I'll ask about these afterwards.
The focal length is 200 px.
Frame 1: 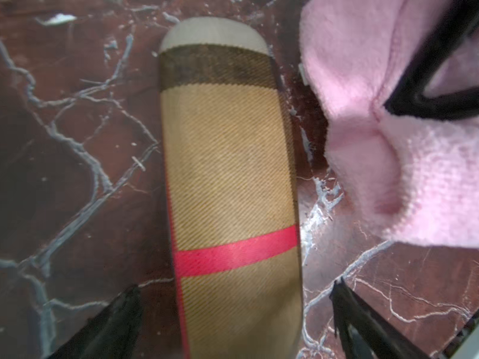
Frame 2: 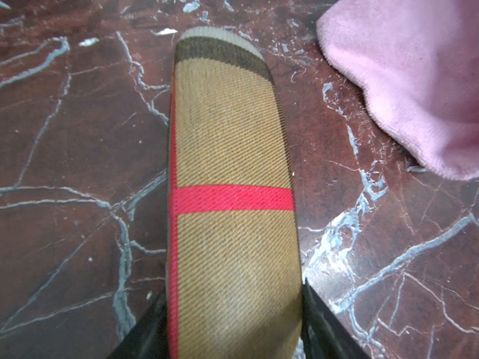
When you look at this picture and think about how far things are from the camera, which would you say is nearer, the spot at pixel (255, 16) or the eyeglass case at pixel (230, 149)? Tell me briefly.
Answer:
Pretty sure it's the eyeglass case at pixel (230, 149).
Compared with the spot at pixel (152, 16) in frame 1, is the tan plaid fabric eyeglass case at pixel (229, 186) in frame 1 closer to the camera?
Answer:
yep
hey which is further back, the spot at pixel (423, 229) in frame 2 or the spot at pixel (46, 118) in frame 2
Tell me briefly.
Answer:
Probably the spot at pixel (423, 229) in frame 2.
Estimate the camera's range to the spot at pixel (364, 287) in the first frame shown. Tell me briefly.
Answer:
I'd say 0.138 m.
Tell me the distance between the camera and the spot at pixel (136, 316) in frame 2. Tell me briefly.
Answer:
0.106 m or so.
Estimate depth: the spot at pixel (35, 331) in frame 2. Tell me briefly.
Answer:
Maybe 0.098 m.
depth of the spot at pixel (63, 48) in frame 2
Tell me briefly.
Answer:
Maybe 0.126 m.
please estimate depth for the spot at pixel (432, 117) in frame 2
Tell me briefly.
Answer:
Roughly 0.158 m from the viewpoint.
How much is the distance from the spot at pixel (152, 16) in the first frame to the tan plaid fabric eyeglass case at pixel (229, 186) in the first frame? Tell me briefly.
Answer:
Looks like 0.107 m.
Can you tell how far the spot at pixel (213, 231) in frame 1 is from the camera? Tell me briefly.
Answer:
The depth is 0.077 m.
